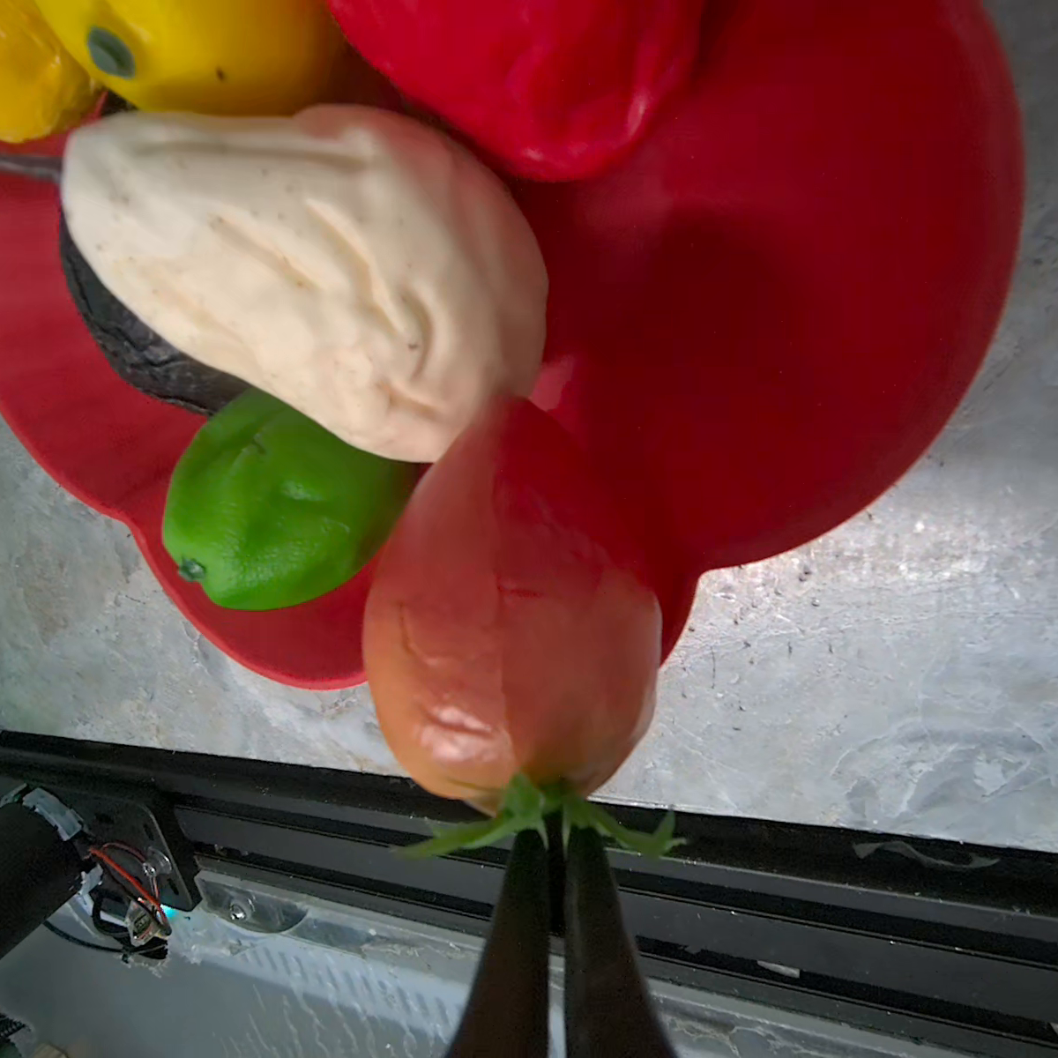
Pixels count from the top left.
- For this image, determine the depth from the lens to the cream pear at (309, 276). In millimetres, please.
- Maybe 100 millimetres.
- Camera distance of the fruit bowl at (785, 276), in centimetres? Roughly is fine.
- The depth is 12 centimetres.
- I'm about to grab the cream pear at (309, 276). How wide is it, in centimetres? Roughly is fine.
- Around 5 centimetres, I'd say.
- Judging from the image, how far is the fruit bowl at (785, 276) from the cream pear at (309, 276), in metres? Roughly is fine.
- The distance is about 0.09 metres.
